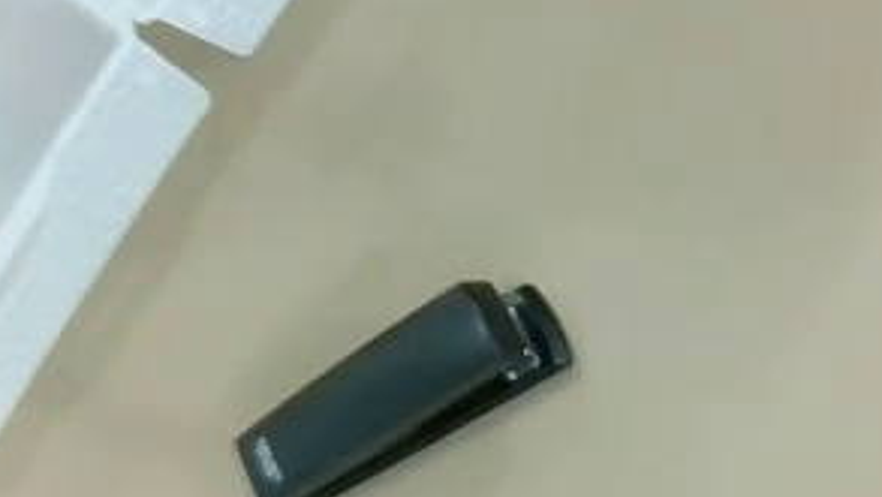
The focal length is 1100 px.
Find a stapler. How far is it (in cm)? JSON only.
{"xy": [401, 396], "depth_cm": 35.1}
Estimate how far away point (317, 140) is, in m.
0.430
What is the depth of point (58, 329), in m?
0.452
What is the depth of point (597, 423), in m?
0.369
